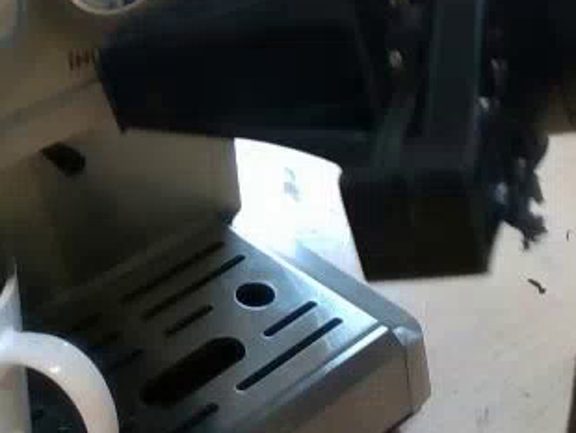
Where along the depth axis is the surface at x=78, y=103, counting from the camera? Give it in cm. 32.0 cm
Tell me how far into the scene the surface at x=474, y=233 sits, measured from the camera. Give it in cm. 17.0 cm
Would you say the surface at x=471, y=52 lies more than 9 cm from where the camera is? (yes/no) Yes
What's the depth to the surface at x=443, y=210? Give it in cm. 16.9 cm
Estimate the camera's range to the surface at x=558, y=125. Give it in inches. 8.6 in
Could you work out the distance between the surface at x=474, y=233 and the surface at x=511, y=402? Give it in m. 0.417 m
